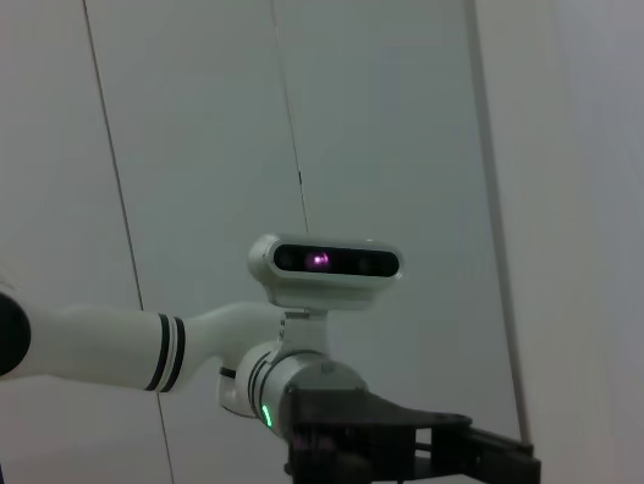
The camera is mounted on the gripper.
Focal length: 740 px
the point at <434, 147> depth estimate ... 163.1 cm
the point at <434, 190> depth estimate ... 163.8 cm
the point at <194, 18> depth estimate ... 162.9 cm
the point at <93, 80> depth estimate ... 164.2 cm
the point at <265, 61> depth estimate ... 163.3 cm
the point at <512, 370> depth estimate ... 163.8 cm
